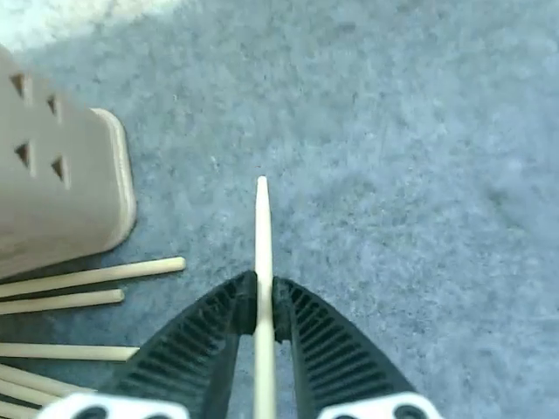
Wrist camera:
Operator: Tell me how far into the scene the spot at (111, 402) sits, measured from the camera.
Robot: 73mm
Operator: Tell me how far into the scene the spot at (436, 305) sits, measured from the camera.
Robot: 156mm
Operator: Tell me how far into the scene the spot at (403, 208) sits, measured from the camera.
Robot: 165mm
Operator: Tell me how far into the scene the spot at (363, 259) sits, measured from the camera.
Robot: 163mm
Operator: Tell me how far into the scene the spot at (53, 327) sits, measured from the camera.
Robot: 178mm
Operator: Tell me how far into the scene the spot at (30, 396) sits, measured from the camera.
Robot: 170mm
